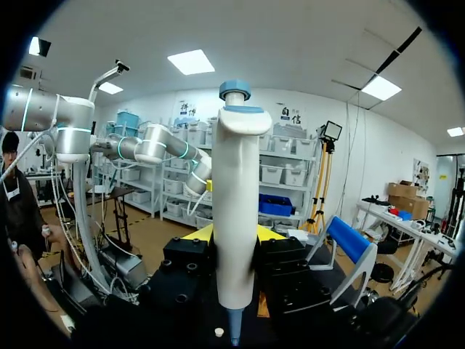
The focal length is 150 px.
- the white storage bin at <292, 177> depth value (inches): 75.8
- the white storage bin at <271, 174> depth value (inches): 77.3
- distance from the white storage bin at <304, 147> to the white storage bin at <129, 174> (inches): 127.5
